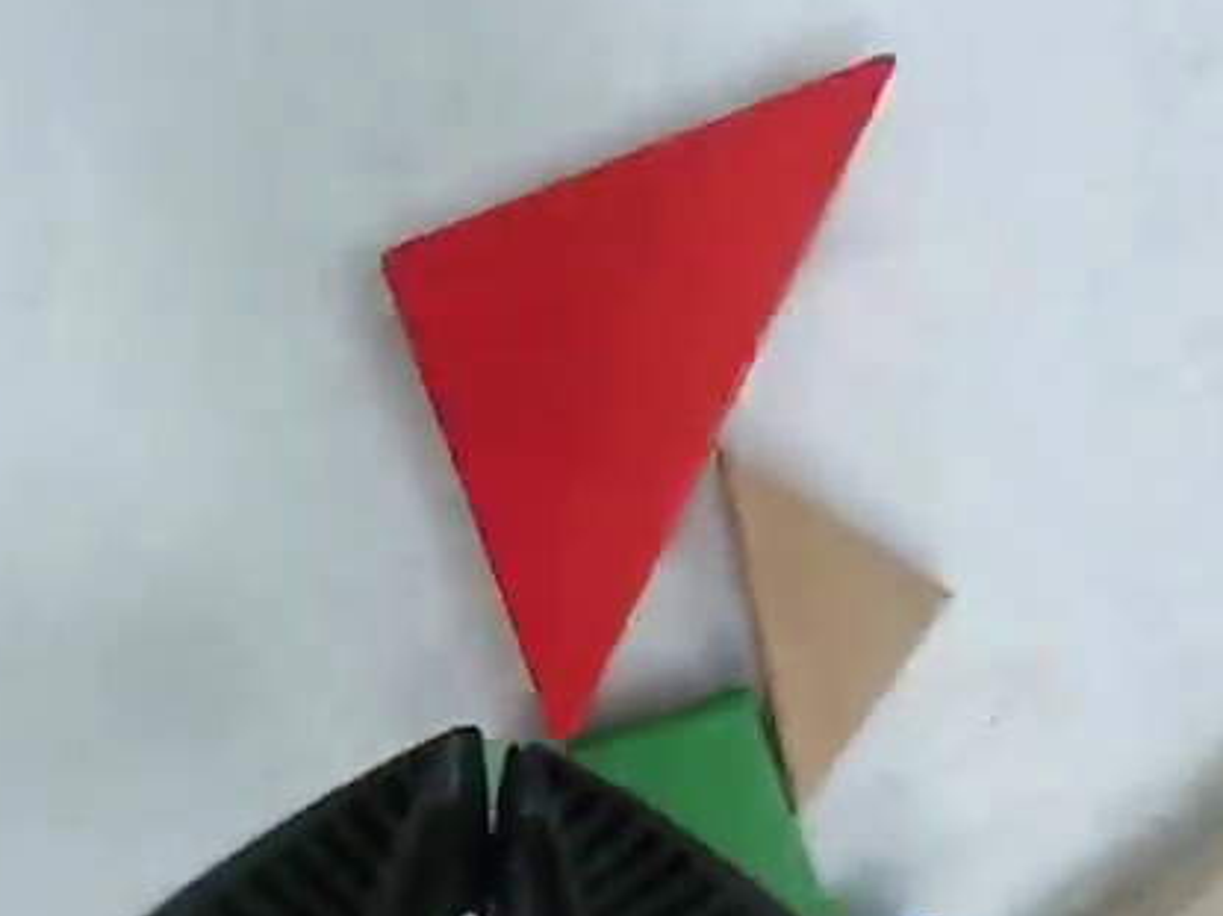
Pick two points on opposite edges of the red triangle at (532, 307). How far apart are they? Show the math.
Actual size: about 4.6 cm
Opposite edges: (401, 245), (729, 400)
Size in the image = sqrt((729 - 401)^2 + (400 - 245)^2) = 363 px
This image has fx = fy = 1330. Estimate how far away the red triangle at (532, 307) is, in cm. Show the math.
Depth = focal length * actual size / size in the image = 1330 * 4.6 / 363 = 16.9 cm
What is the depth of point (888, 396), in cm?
17.0
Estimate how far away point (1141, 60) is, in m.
0.164
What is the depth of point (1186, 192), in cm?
16.5
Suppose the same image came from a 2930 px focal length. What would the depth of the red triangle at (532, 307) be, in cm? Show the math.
Depth = focal length * actual size / size in the image = 2930 * 4.6 / 363 = 37.1 cm
